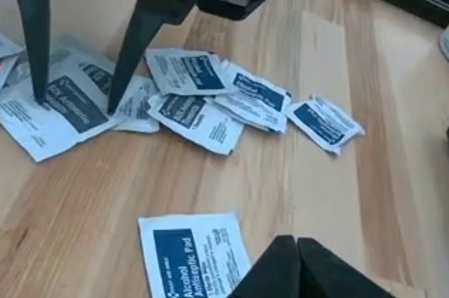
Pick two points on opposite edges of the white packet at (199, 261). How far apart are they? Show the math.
Physical span ≈ 4.9 cm
Endpoints: (147, 270), (246, 254)
Apparent span = sqrt((246 - 147)^2 + (270 - 254)^2) = 100 px
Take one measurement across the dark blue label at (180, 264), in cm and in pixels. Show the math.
Physical span ≈ 1.8 cm
Endpoints: (159, 269), (198, 261)
Apparent span = sqrt((198 - 159)^2 + (269 - 261)^2) = 40 px
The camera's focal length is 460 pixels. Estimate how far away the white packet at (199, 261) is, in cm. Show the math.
Depth = focal length * physical span / apparent span = 460 * 4.9 / 100 = 22.5 cm
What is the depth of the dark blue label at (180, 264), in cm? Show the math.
Depth = focal length * physical span / apparent span = 460 * 1.8 / 40 = 20.7 cm
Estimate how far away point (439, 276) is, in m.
0.269
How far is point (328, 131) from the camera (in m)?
0.317
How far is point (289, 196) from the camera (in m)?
0.265
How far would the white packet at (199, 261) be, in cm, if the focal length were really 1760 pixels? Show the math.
Depth = focal length * physical span / apparent span = 1760 * 4.9 / 100 = 86.2 cm
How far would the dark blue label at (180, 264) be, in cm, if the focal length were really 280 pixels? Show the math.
Depth = focal length * physical span / apparent span = 280 * 1.8 / 40 = 12.6 cm
